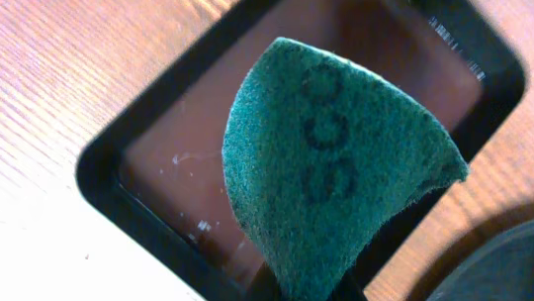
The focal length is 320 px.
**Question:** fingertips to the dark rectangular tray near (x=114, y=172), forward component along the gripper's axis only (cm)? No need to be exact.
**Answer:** 12

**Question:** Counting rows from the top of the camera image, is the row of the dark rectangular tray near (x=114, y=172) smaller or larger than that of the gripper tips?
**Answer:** Smaller.

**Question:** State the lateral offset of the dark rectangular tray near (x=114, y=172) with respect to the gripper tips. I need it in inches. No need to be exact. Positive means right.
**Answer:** -5

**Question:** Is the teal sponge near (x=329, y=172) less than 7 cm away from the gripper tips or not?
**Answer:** Yes.

